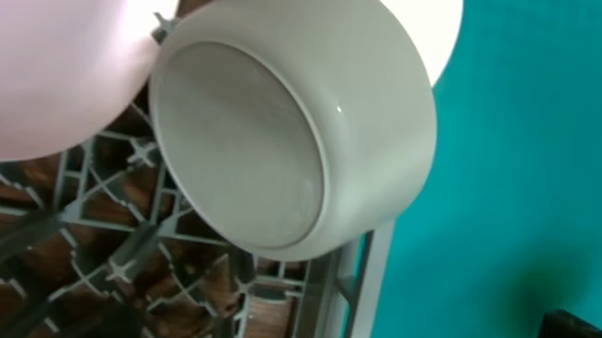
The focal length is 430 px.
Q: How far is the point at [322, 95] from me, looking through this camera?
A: around 12.7 cm
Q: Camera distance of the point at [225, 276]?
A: around 27.8 cm
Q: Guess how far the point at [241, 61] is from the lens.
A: around 13.4 cm
